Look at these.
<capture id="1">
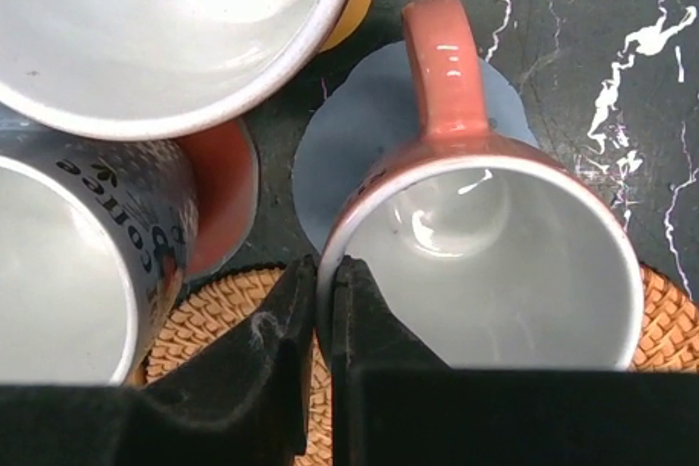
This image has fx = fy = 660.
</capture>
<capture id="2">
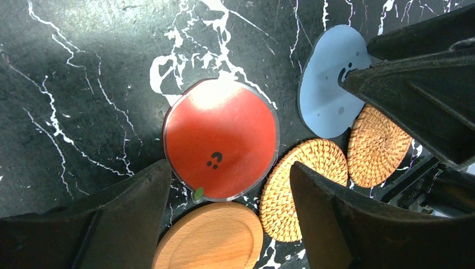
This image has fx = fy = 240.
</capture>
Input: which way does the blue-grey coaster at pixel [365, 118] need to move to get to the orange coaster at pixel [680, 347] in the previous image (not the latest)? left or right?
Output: right
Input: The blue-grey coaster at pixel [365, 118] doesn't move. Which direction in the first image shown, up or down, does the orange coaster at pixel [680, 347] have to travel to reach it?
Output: up
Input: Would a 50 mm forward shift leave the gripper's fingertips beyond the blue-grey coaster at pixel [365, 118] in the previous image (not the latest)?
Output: no
